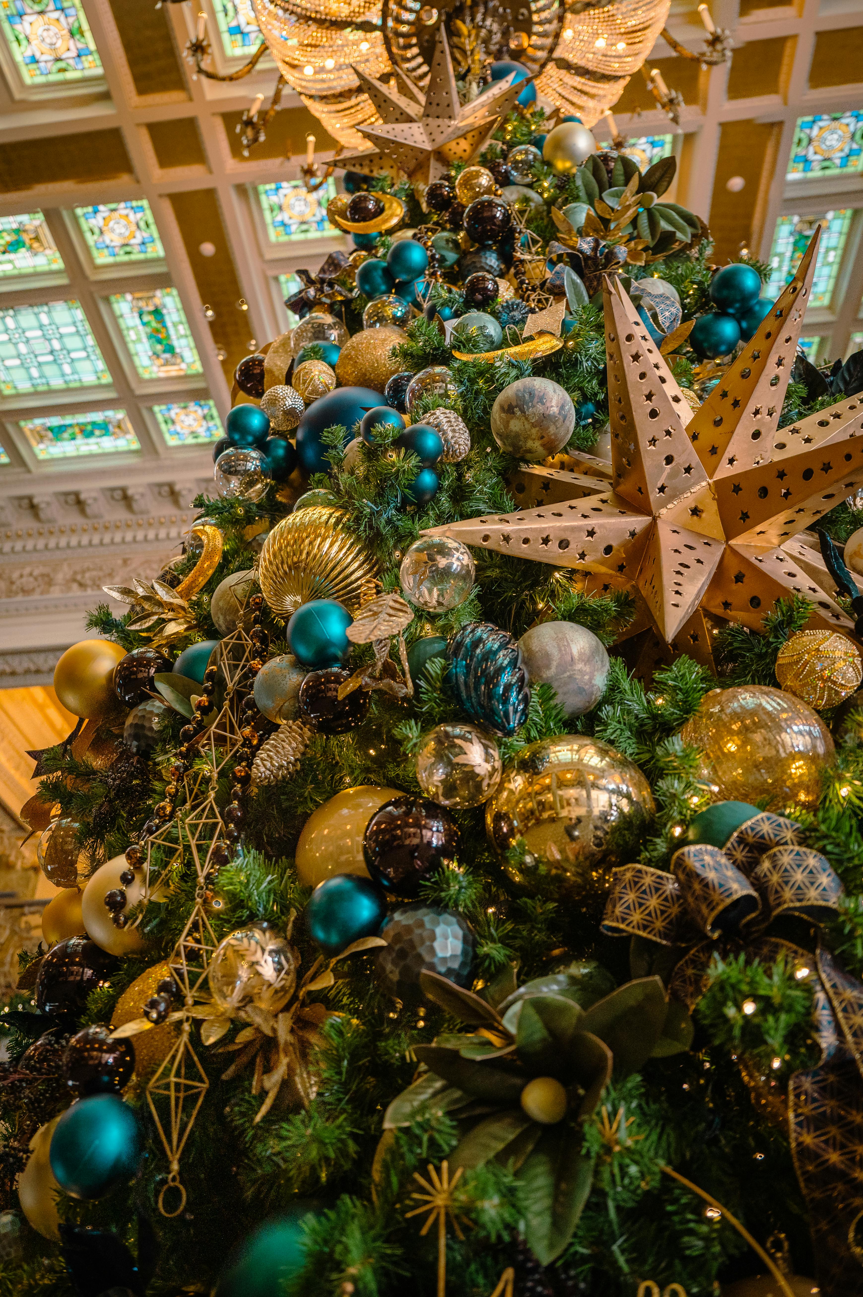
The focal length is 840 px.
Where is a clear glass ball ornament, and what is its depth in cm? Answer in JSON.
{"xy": [253, 970], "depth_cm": 87.9}
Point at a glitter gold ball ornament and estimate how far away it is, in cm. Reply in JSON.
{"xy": [567, 816], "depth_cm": 90.2}
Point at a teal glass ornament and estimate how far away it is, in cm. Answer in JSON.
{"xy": [95, 1146], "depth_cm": 87.9}
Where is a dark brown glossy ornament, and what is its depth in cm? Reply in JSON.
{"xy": [409, 843], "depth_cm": 91.2}
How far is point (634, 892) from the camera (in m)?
0.789
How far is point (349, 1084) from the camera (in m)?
0.832
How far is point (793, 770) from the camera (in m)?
0.950
